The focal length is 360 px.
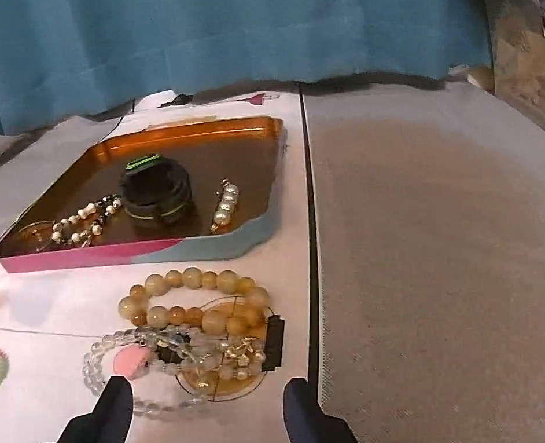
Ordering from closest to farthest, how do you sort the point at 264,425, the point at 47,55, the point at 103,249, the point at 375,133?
the point at 264,425
the point at 103,249
the point at 375,133
the point at 47,55

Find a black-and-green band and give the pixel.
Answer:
(156, 192)

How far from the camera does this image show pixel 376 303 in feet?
0.59

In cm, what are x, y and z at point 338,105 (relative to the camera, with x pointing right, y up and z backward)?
(9.9, 16.8, -49.0)

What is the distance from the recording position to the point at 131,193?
269 millimetres

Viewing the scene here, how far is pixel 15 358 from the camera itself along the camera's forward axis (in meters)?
0.16

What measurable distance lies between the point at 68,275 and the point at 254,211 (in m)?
0.15

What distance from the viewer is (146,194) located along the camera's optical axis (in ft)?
0.88

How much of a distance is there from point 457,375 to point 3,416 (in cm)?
23.6

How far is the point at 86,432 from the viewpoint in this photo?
66 mm

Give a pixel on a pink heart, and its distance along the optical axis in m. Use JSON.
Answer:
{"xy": [127, 363], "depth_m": 0.159}

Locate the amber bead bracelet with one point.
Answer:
[191,299]

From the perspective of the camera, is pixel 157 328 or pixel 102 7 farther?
pixel 102 7

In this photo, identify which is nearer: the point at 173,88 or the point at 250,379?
the point at 250,379

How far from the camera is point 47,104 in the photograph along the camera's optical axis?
2.101 ft

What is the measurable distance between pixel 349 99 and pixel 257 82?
6.72 inches

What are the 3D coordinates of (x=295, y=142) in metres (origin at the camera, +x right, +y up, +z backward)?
(0.027, 0.085, -0.379)

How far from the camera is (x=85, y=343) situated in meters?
0.17

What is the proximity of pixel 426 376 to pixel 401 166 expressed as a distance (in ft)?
0.70

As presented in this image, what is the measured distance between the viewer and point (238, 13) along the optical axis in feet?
1.67

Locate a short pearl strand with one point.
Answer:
(227, 204)
